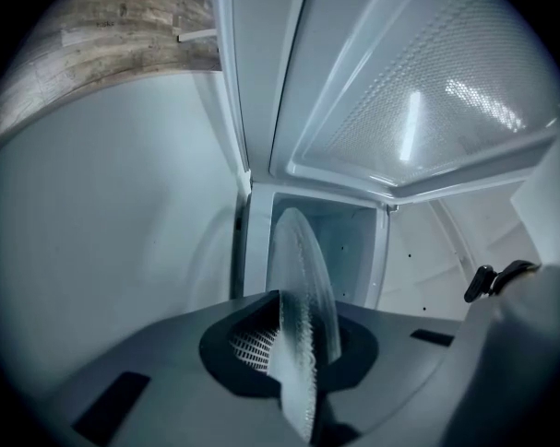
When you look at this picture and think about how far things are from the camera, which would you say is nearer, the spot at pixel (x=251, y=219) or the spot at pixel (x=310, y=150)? The spot at pixel (x=310, y=150).
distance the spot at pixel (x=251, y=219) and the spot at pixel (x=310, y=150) 10.2 centimeters.
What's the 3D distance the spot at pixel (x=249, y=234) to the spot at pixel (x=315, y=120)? 13.4 centimeters.
